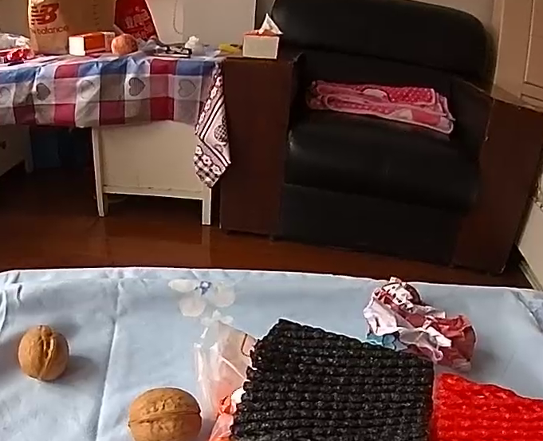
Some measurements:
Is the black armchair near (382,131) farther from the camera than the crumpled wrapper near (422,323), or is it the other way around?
black armchair
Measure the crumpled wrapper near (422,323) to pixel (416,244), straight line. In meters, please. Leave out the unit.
1.14
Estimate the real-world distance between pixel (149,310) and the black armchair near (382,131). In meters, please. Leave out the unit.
1.17
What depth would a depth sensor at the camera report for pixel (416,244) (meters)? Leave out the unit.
1.42
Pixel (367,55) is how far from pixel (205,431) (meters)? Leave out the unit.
1.66
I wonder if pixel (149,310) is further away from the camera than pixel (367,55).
no
